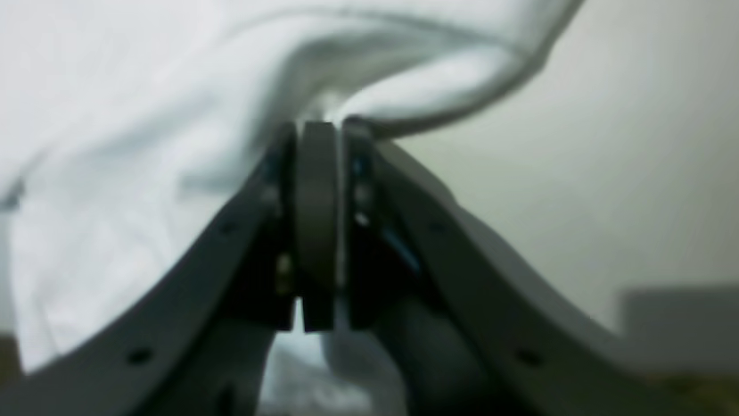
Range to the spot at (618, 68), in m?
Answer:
0.105
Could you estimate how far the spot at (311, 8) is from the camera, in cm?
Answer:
11.9
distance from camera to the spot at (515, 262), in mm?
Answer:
121
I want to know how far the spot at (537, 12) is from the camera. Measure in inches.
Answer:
4.2
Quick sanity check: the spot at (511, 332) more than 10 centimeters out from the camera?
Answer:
no
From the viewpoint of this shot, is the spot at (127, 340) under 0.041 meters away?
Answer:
no
